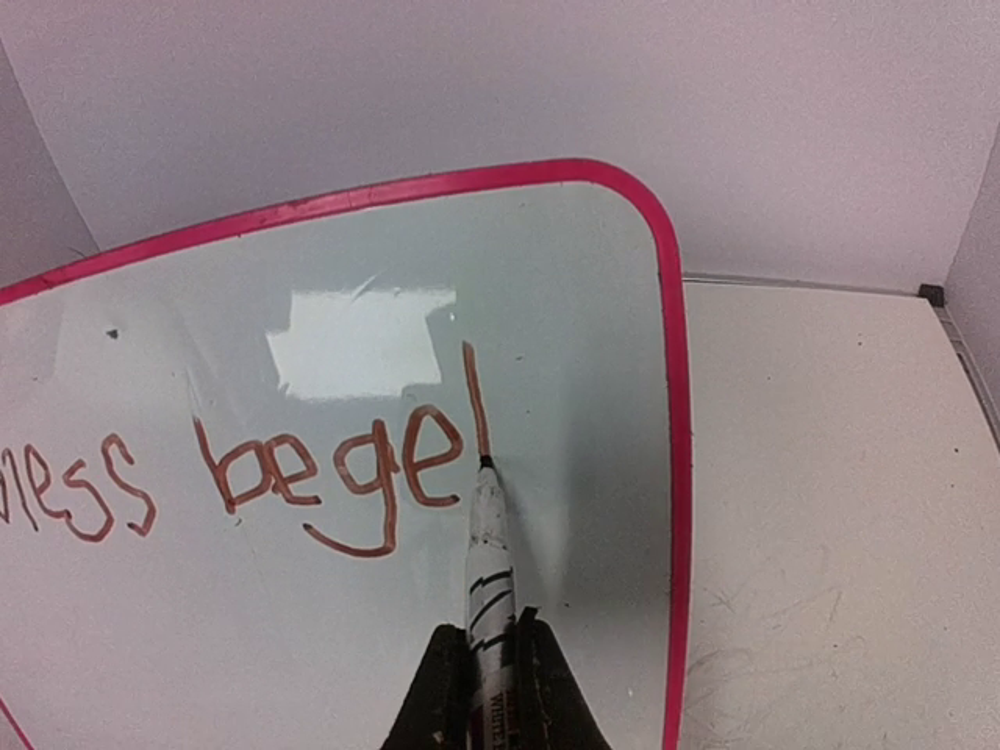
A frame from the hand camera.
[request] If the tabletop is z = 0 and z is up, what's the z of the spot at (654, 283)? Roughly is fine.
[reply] 222 mm
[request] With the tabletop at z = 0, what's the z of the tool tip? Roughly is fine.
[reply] 200 mm
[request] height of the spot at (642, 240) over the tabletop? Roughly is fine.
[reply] 231 mm
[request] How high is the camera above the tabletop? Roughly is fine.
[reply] 302 mm
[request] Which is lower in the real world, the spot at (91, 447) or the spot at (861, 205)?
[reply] The spot at (861, 205)
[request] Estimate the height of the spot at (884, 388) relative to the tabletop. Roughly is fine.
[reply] 0 mm
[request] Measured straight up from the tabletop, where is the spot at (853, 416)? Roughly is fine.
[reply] 0 mm
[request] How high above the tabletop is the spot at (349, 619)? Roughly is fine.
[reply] 152 mm
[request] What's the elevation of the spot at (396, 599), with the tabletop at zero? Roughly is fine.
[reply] 157 mm
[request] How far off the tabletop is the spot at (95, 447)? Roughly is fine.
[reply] 206 mm
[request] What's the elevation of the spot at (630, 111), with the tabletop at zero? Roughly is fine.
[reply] 152 mm
